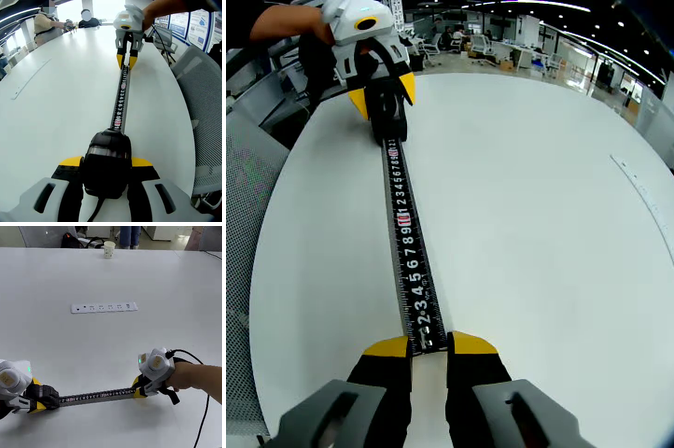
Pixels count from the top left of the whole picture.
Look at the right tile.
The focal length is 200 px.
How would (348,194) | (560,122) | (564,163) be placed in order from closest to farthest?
1. (348,194)
2. (564,163)
3. (560,122)

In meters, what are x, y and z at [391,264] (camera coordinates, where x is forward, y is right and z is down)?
(0.147, -0.045, 0.032)

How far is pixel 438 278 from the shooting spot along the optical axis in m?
0.142

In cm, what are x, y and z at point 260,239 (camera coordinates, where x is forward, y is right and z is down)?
(15.3, -22.2, 1.3)

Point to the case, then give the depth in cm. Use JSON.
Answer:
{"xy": [384, 105], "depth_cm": 20.5}

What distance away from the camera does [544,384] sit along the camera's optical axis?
0.098 meters

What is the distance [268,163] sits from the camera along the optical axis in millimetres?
217

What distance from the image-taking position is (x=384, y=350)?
0.246 feet

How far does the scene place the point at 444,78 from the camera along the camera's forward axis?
0.432m

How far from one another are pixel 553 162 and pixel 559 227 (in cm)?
9.9

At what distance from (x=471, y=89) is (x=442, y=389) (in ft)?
1.508

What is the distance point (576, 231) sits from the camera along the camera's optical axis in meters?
0.167

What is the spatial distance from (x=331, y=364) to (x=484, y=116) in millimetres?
347

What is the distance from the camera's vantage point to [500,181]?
0.195 metres

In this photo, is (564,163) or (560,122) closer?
(564,163)

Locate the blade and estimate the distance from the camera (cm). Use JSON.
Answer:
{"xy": [407, 234], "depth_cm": 15.3}

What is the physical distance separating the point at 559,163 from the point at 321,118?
1.416ft

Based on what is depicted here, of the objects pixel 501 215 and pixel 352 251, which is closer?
pixel 352 251

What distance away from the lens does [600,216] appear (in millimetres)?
178
